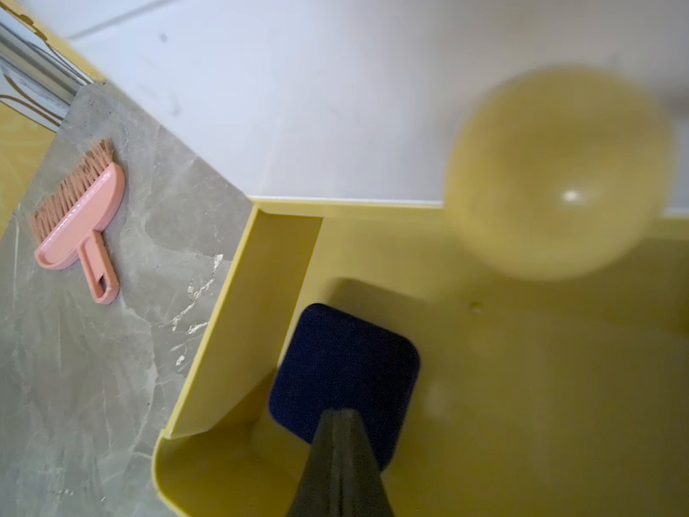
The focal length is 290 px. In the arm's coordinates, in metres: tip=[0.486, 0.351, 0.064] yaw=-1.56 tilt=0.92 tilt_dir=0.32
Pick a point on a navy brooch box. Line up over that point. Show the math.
Navy brooch box: pixel (342, 358)
Going straight down, the gripper lands at: (360, 419)
Gap right in the picture ~ -0.008 m
Gap up in the picture ~ 0.022 m
Picture right, in the arm's axes = (cos(yaw), sin(yaw)) = (cos(-1.56), sin(-1.56)) = (0.011, -1.000)
Picture up, in the arm's axes = (-sin(yaw), cos(yaw)) = (1.000, 0.011)
Move = gap right * picture right + gap up * picture up = -0.008 * (0.011, -1.000) + 0.022 * (1.000, 0.011) = (0.022, 0.008) m
New position = tip + move = (0.486, 0.351) + (0.022, 0.008) = (0.508, 0.359) m
Length of the move = sqrt(0.022**2 + 0.008**2) = 0.023 m
Lined up already (within 0.02 m)? 0.023 >= 0.02, so no
